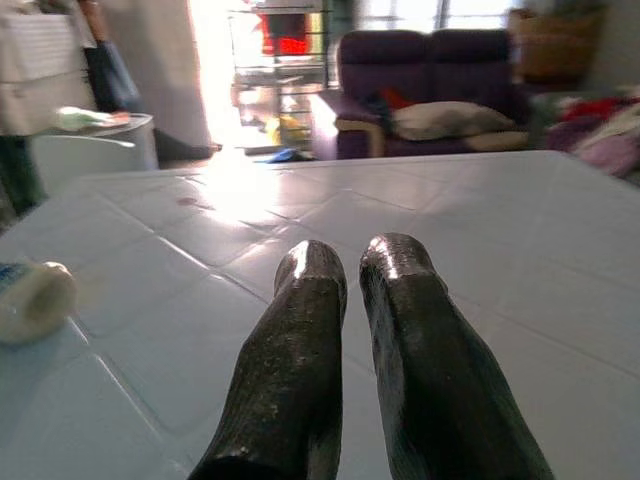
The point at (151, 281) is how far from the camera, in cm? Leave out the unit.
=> 34.7
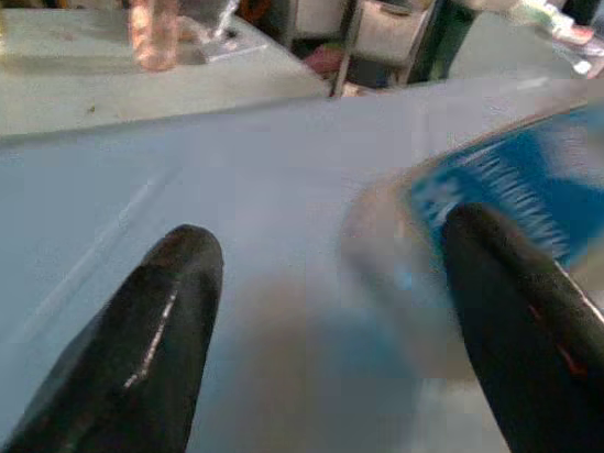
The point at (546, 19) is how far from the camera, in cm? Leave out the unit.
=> 115.5
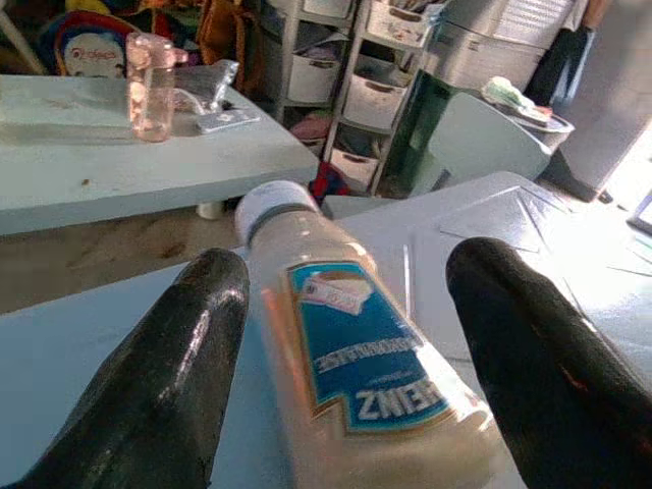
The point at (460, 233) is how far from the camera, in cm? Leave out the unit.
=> 29.2
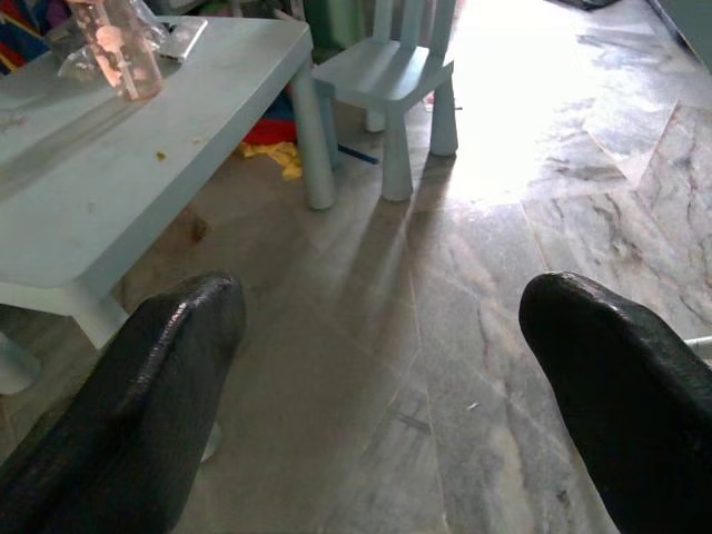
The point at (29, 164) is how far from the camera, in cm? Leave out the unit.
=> 60.5
